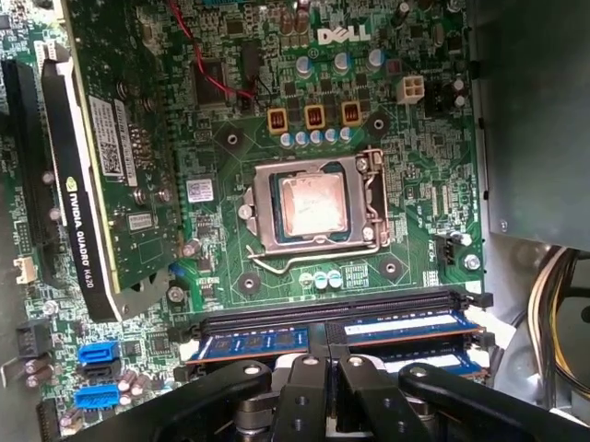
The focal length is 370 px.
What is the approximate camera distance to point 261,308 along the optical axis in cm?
19.3

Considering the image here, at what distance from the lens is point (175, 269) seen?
19.1 cm

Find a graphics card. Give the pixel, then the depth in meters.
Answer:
[84, 166], 0.116 meters

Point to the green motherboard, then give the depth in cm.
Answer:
(231, 267), 19.2 cm

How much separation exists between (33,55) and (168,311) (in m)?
0.146

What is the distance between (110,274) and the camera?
0.396ft

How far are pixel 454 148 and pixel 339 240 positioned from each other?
77 millimetres

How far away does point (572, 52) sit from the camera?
0.132 meters

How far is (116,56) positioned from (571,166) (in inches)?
7.07

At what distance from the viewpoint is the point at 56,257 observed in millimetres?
189

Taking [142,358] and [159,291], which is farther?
[142,358]

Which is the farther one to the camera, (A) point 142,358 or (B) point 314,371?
(A) point 142,358

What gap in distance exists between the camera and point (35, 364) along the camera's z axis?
185 millimetres

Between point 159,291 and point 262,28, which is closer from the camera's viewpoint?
point 159,291

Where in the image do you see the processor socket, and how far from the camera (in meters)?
[313, 203], 0.185 meters

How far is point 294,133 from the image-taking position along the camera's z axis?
185 mm

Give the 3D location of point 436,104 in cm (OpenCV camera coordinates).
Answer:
(7.2, -6.1, 18.5)

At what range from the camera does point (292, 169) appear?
185mm

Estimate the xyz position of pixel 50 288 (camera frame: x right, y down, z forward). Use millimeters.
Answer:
(-130, 34, 191)

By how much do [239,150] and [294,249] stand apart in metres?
0.058
